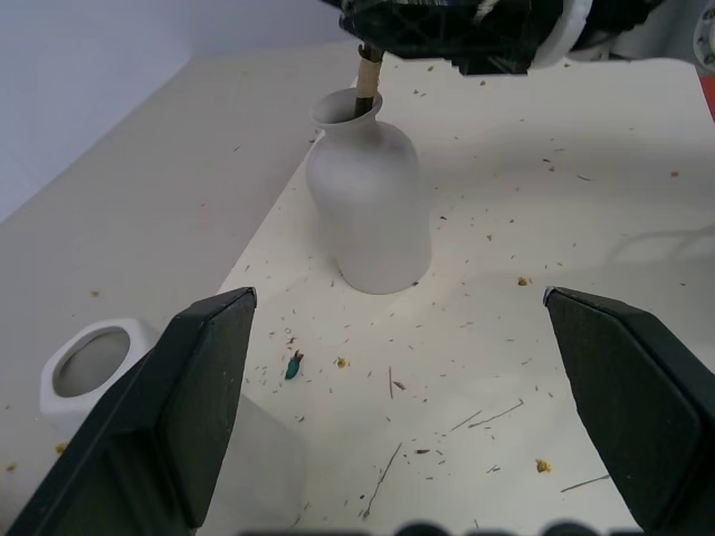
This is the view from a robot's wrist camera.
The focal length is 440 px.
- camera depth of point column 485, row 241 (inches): 13.9
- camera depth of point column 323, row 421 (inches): 11.0
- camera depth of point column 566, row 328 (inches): 3.8
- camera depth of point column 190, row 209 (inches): 19.2
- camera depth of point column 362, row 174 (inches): 10.4
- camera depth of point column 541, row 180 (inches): 15.3
